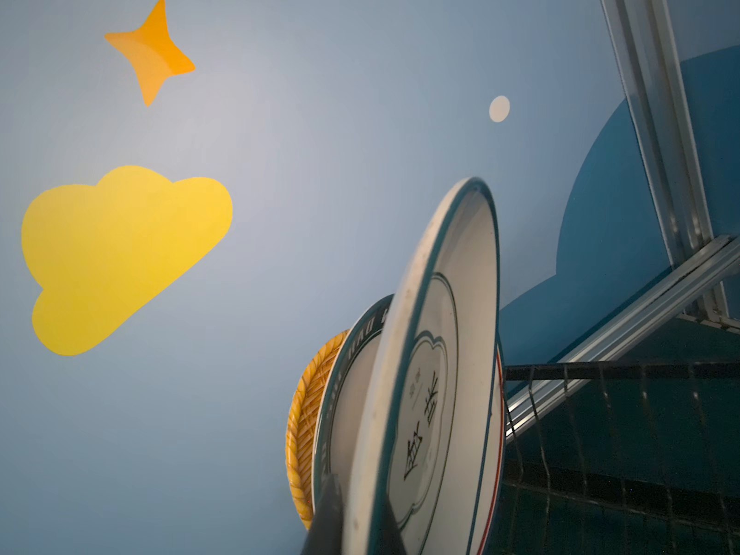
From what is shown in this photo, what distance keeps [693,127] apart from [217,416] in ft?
2.170

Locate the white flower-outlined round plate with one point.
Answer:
[433, 365]

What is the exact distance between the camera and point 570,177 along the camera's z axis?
43.5 cm

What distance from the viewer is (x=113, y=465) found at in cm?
34.6

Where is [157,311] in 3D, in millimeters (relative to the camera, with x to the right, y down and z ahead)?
(-240, 36, 330)

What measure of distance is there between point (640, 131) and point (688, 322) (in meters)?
0.269

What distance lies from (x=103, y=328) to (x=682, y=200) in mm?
732

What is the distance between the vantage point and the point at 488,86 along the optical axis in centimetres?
38.2

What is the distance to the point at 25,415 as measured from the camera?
0.311 metres

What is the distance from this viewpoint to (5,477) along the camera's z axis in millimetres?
317

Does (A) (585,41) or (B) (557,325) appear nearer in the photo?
(A) (585,41)

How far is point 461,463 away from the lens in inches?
7.52

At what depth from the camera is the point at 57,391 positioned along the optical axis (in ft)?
1.035

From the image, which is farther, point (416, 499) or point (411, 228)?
point (411, 228)

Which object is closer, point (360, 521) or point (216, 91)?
point (360, 521)

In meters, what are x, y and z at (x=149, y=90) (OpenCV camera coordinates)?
(-0.209, -0.163, 0.294)

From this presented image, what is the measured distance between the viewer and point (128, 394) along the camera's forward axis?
337mm

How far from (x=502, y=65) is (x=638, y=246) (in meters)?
0.318
